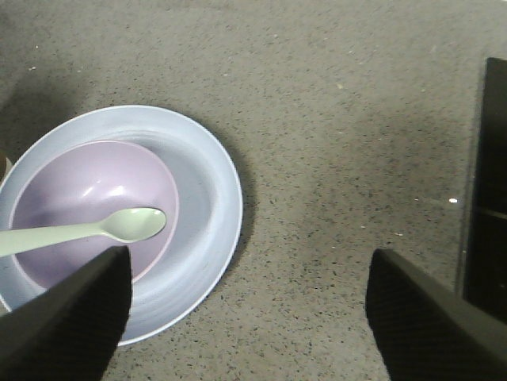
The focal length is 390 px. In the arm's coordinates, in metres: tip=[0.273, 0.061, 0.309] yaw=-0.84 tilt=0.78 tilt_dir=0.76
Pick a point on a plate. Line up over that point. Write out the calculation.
Plate: pixel (192, 266)
Spot straight below the gripper: (254, 322)
Gap right in the picture ≈ -0.054 m
Gap up in the picture ≈ 0.046 m
Picture right, in the arm's axes = (cos(yaw), sin(yaw)) = (cos(-0.84), sin(-0.84)) = (0.667, -0.745)
Picture up, in the arm's axes = (-sin(yaw), cos(yaw)) = (0.745, 0.667)
Move = gap right × picture right + gap up × picture up = -0.054 × (0.667, -0.745) + 0.046 × (0.745, 0.667) = (-0.002, 0.071) m
Goal = tip + move = (0.273, 0.061) + (-0.002, 0.071) = (0.271, 0.132) m
Length of the move = √((-0.002)² + 0.071²) = 0.071 m
Already lined up (within 0.02 m)? 0.071 ≥ 0.02, so no
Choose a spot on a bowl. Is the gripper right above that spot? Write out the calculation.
Bowl: pixel (101, 178)
Spot straight below the gripper: (254, 322)
Gap right in the picture ≈ -0.145 m
Gap up in the picture ≈ 0.127 m
Picture right, in the arm's axes = (cos(yaw), sin(yaw)) = (cos(-0.84), sin(-0.84)) = (0.667, -0.745)
Picture up, in the arm's axes = (-sin(yaw), cos(yaw)) = (0.745, 0.667)
Move = gap right × picture right + gap up × picture up = -0.145 × (0.667, -0.745) + 0.127 × (0.745, 0.667) = (-0.002, 0.193) m
Goal = tip + move = (0.273, 0.061) + (-0.002, 0.193) = (0.271, 0.254) m
Length of the move = √((-0.002)² + 0.193²) = 0.193 m
Lined up (within 0.02 m)? 0.193 ≥ 0.02, so no
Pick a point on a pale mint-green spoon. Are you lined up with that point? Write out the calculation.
Pale mint-green spoon: pixel (136, 224)
Spot straight below the gripper: (254, 322)
Gap right in the picture ≈ -0.106 m
Gap up in the picture ≈ 0.082 m
Picture right, in the arm's axes = (cos(yaw), sin(yaw)) = (cos(-0.84), sin(-0.84)) = (0.667, -0.745)
Picture up, in the arm's axes = (-sin(yaw), cos(yaw)) = (0.745, 0.667)
Move = gap right × picture right + gap up × picture up = -0.106 × (0.667, -0.745) + 0.082 × (0.745, 0.667) = (-0.010, 0.134) m
Goal = tip + move = (0.273, 0.061) + (-0.010, 0.134) = (0.263, 0.195) m
Length of the move = √((-0.010)² + 0.134²) = 0.134 m
Lined up (within 0.02 m)? 0.134 ≥ 0.02, so no
